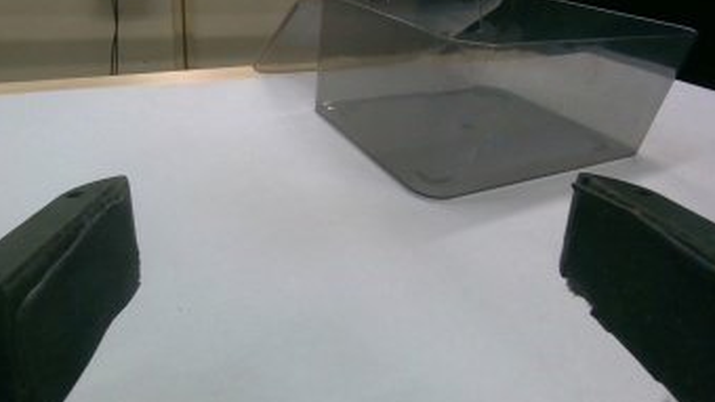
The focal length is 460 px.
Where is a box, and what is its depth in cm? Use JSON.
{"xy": [493, 87], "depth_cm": 25.2}
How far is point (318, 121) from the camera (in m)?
0.373
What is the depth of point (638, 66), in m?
0.300
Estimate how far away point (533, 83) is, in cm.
26.4
